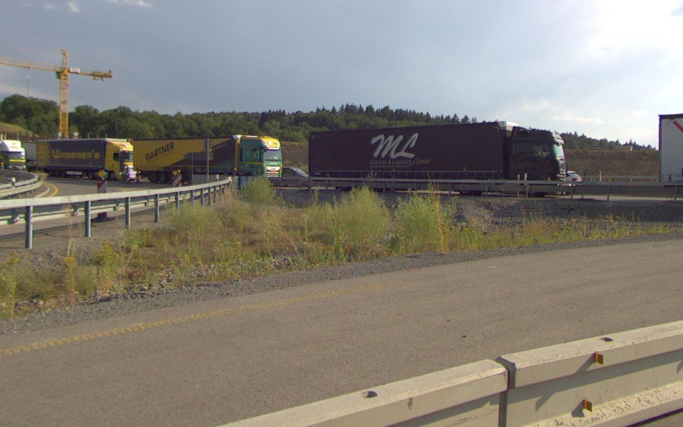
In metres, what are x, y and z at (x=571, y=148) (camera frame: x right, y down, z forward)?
(22.11, -6.09, 51.21)

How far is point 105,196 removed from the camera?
13970 mm

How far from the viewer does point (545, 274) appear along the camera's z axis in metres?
7.46

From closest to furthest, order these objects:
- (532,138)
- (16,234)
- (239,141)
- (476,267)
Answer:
(476,267) → (16,234) → (532,138) → (239,141)

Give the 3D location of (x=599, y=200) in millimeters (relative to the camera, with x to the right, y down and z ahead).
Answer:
(10664, -565, 22187)

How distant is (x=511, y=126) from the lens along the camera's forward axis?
29252 mm

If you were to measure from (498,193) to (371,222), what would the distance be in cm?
1517

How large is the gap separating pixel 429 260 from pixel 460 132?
76.9ft

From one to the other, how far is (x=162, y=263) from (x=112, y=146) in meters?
43.6

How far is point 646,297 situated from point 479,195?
773 inches

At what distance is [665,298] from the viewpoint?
6.36 meters

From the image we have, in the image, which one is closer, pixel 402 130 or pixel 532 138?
pixel 532 138

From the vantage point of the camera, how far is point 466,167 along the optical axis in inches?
1202

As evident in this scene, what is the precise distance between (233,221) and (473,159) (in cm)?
1690

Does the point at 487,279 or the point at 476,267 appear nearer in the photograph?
the point at 487,279

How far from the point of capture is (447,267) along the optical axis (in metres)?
7.68

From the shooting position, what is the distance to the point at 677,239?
11216mm

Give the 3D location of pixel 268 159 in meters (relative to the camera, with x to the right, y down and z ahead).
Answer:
(-5.70, -4.08, 40.12)

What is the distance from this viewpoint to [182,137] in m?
44.0

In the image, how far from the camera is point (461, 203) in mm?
24360

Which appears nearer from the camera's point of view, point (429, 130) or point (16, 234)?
point (16, 234)

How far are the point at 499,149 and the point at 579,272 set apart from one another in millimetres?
23053

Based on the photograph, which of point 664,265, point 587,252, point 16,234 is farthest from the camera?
point 16,234
